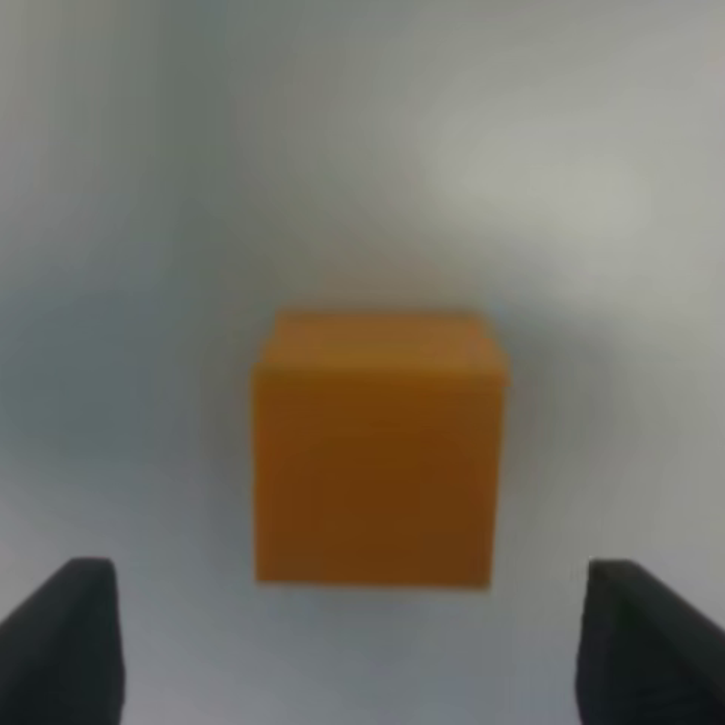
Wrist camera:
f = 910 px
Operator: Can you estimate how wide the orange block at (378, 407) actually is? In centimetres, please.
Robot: approx. 3.8cm
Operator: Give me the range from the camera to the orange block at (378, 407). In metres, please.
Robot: approx. 0.139m
